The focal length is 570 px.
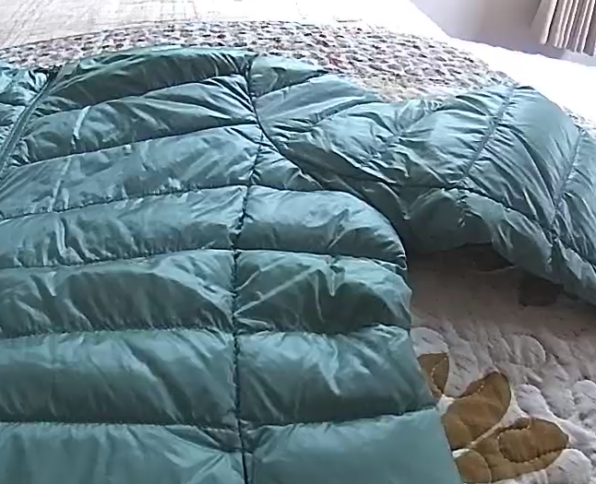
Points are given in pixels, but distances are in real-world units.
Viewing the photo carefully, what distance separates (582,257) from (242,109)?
0.227m

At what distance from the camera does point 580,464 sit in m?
0.215

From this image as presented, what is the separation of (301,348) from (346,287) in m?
0.036

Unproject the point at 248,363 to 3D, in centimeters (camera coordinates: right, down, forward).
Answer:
(-1.9, 4.7, 21.6)

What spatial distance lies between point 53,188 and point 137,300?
0.420ft

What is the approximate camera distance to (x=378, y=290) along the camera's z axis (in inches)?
9.50

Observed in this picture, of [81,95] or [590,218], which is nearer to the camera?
[590,218]

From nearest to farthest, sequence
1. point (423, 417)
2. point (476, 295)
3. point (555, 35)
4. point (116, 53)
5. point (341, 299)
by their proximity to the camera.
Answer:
1. point (423, 417)
2. point (341, 299)
3. point (476, 295)
4. point (116, 53)
5. point (555, 35)

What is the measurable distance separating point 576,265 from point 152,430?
0.224 meters

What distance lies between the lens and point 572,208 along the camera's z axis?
0.293 meters

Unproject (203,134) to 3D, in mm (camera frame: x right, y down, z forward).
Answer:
(-57, -68, 347)

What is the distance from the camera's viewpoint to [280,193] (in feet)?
1.003

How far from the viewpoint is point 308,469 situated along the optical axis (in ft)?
0.607

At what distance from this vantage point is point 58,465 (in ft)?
0.572

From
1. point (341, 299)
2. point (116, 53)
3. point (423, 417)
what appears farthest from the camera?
point (116, 53)

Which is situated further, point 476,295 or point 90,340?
point 476,295

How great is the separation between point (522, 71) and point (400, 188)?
1.338 feet

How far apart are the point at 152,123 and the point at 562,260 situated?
0.843ft

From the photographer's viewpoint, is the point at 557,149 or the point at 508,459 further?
the point at 557,149

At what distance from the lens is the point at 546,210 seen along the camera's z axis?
283 millimetres

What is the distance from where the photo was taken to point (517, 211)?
0.914 feet

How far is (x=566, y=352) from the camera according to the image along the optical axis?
26.5 cm

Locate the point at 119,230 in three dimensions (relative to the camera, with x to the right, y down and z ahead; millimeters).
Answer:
(-88, -8, 274)
